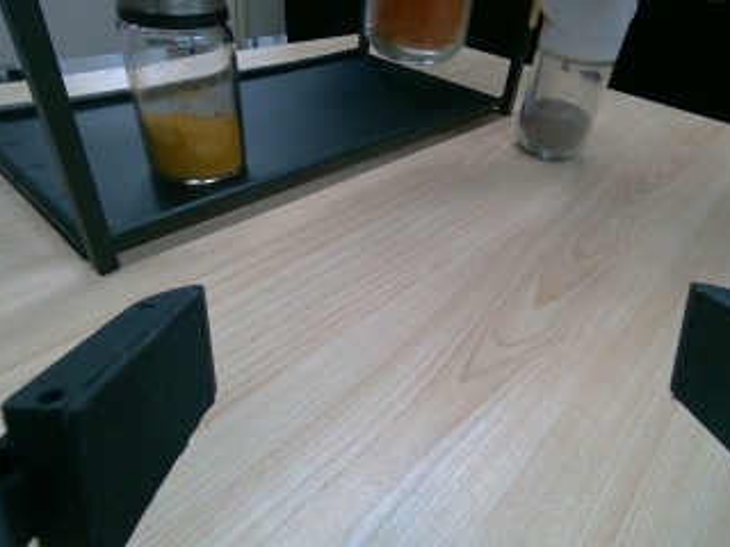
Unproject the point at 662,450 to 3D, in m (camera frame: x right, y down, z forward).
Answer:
(0.121, 0.072, 0.195)

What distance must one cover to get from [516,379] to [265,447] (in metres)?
0.112

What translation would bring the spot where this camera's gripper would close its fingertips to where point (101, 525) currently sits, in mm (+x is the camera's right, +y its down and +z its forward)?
(-47, 23, -52)

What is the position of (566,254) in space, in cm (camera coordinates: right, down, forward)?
(12.8, -1.2, 30.8)

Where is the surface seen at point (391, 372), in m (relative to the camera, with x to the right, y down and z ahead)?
(0.012, 0.043, 0.216)

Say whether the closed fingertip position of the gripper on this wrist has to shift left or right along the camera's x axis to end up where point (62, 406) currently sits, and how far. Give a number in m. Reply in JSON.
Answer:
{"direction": "left", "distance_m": 0.049}

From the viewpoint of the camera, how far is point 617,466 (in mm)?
186

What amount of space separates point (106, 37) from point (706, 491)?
185.2 centimetres

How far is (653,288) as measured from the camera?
0.943ft

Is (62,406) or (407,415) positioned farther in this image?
(407,415)

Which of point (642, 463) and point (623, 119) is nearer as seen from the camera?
point (642, 463)

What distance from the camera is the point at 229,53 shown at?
0.293 metres

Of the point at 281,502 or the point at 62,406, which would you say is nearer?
the point at 62,406

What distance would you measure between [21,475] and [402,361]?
0.176m

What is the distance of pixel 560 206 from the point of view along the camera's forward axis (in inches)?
14.29

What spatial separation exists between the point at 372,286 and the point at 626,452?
139mm

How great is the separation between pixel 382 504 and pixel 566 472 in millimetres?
72

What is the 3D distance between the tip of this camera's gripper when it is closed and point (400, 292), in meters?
0.149

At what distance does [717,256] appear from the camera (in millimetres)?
324

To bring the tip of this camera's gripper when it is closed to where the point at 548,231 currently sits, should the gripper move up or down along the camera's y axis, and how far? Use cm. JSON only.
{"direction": "up", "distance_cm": 3.6}

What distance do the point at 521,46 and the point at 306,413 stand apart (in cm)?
42.1

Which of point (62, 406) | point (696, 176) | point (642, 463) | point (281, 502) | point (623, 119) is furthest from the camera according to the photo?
point (623, 119)

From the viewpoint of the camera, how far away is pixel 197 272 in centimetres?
26.1

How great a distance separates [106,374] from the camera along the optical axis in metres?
0.063

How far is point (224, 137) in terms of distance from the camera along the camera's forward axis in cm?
31.2

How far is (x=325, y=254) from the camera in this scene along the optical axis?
284mm

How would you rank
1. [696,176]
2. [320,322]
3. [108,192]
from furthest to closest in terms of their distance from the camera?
1. [696,176]
2. [108,192]
3. [320,322]
